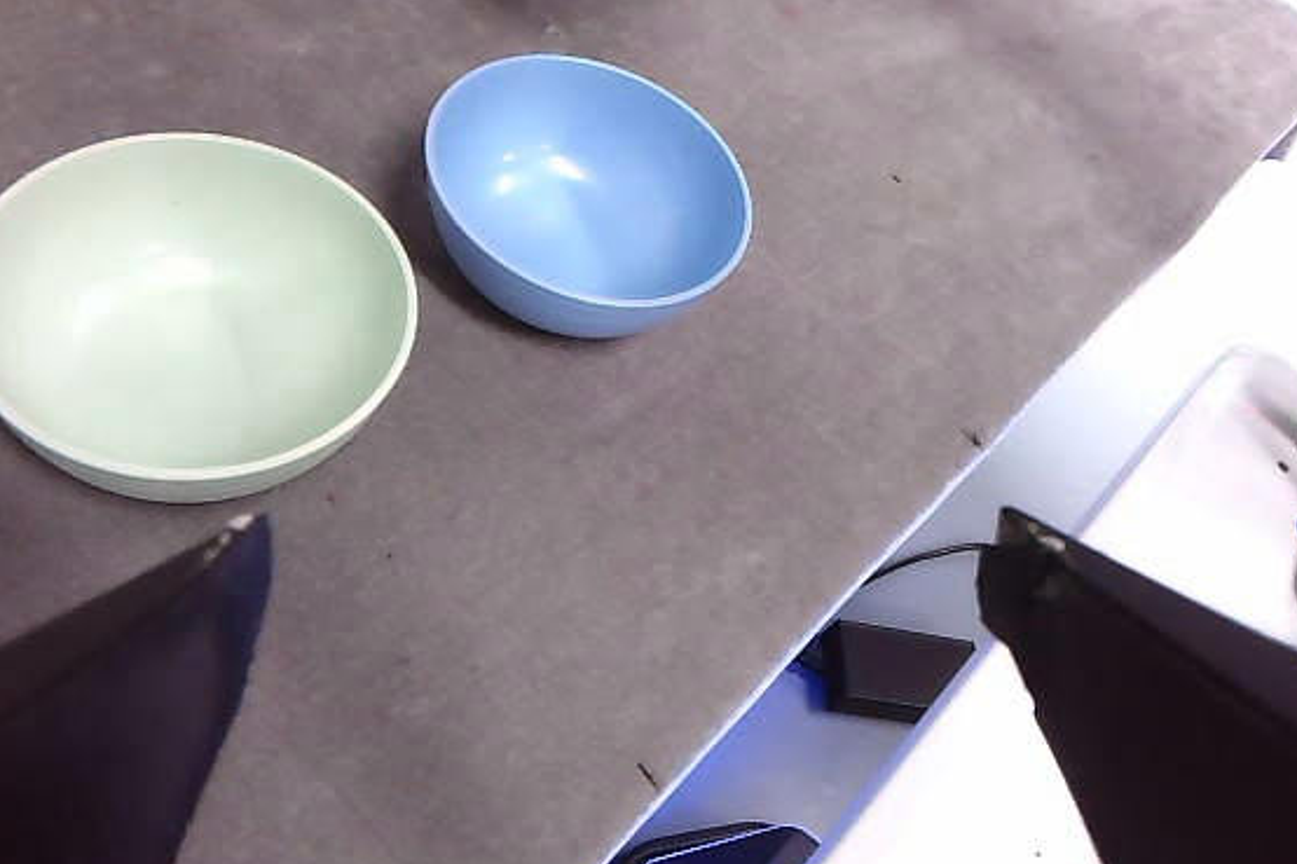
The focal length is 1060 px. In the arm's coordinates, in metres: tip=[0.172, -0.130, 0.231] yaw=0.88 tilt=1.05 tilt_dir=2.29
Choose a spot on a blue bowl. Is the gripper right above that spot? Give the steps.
Blue bowl: pixel (593, 202)
Where the gripper would land: below the picture
Error right in the picture ≈ 0.043 m
Error up in the picture ≈ 0.287 m
Picture right, in the arm's axes = (cos(yaw), sin(yaw)) = (cos(0.88), sin(0.88)) = (0.637, 0.771)
Picture up, in the arm's axes = (-sin(yaw), cos(yaw)) = (-0.771, 0.637)
Move = error right × picture right + error up × picture up = 0.043 × (0.637, 0.771) + 0.287 × (-0.771, 0.637) = (-0.194, 0.216) m
New position = tip + move = (0.172, -0.130) + (-0.194, 0.216) = (-0.022, 0.086) m
Distance to move = √((-0.194)² + 0.216²) = 0.290 m
Lined up (within 0.02 m)? 0.290 ≥ 0.02, so no
